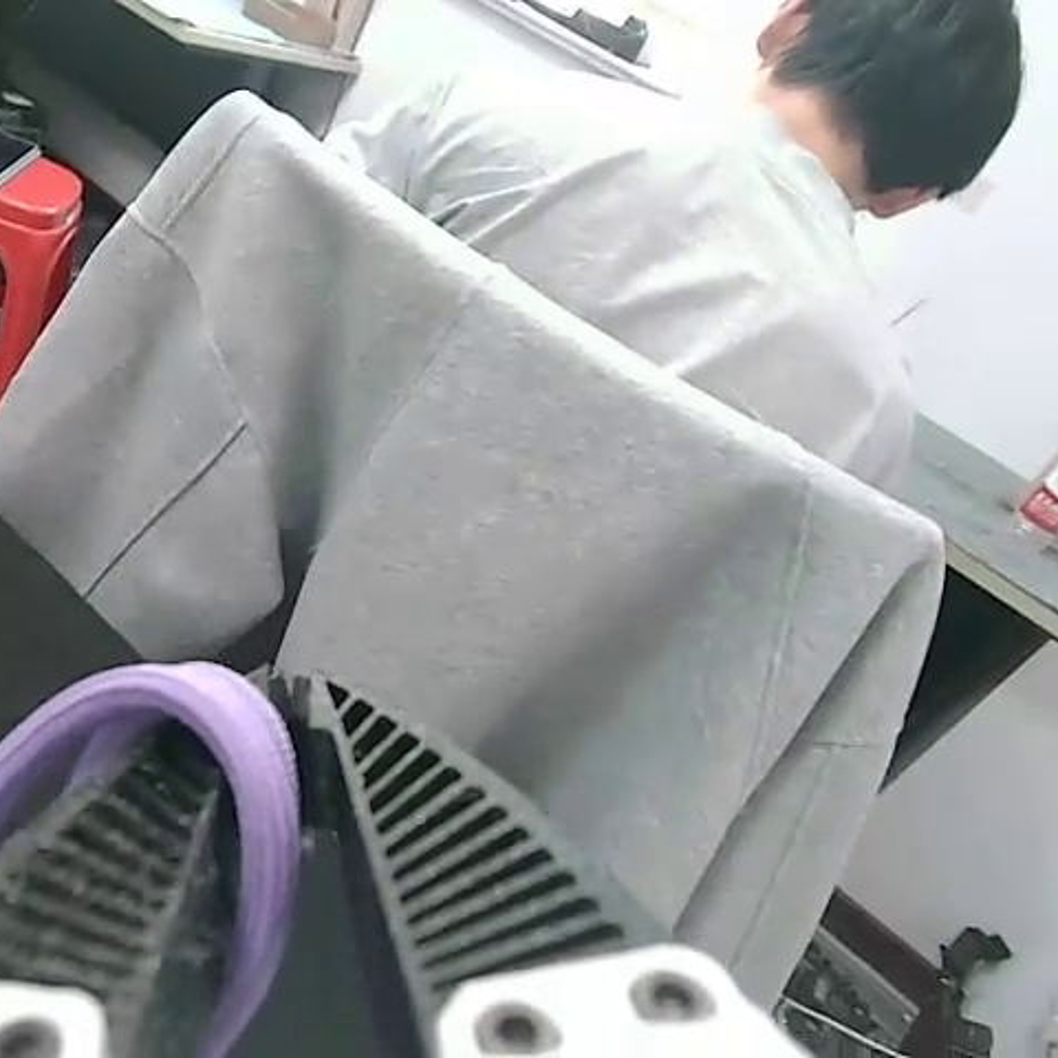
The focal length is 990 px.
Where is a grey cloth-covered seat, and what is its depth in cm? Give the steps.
Location: (541, 549)
Opposite edges: (72, 296), (872, 800)
Apparent size = sqrt((872 - 72)**2 + (800 - 296)**2) = 946 px
True size ~ 51.6 cm
Distance = focal length * true size / apparent size = 990 * 51.6 / 946 = 54.0 cm
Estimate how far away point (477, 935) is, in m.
0.086
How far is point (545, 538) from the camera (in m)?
0.494
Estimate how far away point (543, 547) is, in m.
0.495
